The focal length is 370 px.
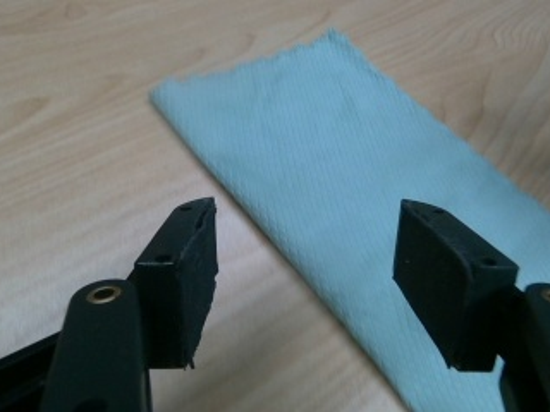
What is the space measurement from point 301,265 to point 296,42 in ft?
0.48

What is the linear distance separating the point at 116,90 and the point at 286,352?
143 millimetres

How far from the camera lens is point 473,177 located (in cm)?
19.0

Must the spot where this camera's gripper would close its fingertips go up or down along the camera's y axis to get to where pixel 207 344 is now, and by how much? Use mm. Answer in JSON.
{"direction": "down", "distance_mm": 39}

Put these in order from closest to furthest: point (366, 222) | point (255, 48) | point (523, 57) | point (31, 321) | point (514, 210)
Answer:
point (31, 321) < point (366, 222) < point (514, 210) < point (255, 48) < point (523, 57)

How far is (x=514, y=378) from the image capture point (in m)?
0.06

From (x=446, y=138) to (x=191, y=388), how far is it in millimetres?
174

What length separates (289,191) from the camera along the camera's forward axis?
165 mm

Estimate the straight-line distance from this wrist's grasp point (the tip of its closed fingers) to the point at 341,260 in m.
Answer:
0.04

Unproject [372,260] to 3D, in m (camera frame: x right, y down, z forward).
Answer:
(0.040, 0.022, 0.154)

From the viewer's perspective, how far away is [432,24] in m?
0.27

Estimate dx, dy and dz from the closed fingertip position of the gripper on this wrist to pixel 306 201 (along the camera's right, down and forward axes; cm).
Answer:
(0.6, -0.9, 5.0)

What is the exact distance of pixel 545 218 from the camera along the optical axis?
184mm

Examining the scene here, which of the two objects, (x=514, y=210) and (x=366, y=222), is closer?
(x=366, y=222)

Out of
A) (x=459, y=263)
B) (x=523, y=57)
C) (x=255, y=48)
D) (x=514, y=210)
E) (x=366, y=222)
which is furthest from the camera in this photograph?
(x=523, y=57)

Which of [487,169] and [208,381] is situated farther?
[487,169]

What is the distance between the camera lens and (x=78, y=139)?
15.9 cm

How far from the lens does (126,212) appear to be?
0.15m

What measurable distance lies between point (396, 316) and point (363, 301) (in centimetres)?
1.4

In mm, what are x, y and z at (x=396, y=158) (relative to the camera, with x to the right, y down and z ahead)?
(61, -24, 187)

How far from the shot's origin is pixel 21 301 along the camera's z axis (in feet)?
0.40

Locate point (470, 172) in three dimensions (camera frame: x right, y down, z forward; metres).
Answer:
(0.100, -0.017, 0.192)

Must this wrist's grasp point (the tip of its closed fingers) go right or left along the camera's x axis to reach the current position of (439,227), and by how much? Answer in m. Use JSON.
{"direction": "right", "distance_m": 0.027}

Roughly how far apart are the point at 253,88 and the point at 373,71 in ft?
0.25

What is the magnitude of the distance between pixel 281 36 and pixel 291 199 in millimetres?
118

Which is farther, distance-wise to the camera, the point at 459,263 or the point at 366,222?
the point at 366,222

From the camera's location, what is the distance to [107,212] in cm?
14.4
